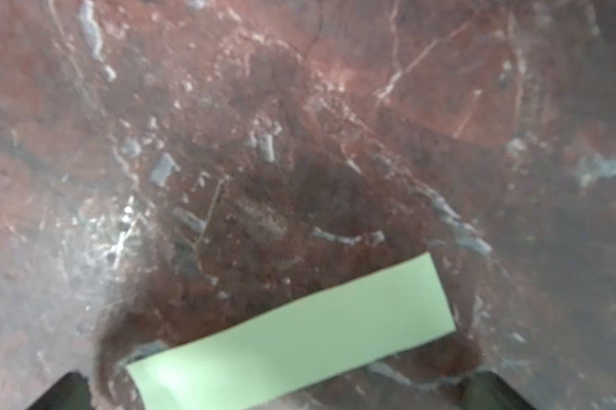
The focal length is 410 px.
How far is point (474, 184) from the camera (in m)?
0.088
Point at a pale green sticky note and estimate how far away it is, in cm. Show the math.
Location: (378, 315)
Opposite edges: (143, 402), (443, 291)
Size in pixels = √((443 − 143)² + (402 − 291)²) = 320 px
Actual size ≈ 7.7 cm
Depth = focal length × actual size ÷ size in pixels = 410 × 7.7 ÷ 320 = 9.9 cm
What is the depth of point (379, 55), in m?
0.084
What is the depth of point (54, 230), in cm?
9.5
